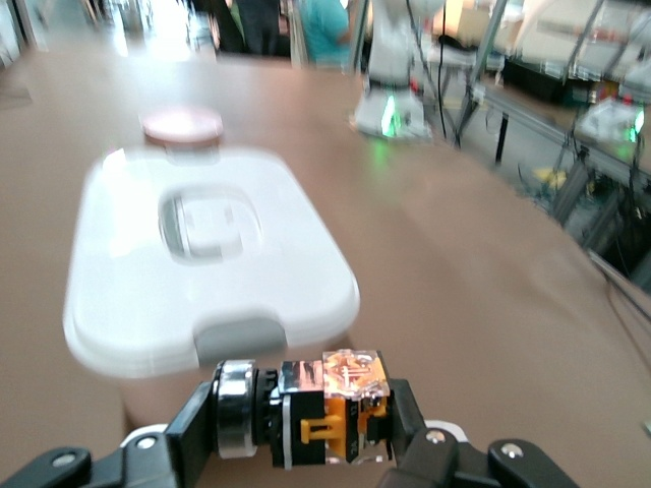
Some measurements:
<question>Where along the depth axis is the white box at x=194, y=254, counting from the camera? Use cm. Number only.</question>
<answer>36.6</answer>
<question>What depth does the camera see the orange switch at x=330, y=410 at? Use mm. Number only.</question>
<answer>137</answer>
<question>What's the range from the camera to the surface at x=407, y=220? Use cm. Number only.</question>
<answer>76.0</answer>
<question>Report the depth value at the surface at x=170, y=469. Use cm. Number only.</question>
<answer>9.6</answer>
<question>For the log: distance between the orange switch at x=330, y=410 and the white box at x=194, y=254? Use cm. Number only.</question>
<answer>26.6</answer>
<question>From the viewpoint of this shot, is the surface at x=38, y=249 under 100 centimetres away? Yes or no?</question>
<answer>Yes</answer>
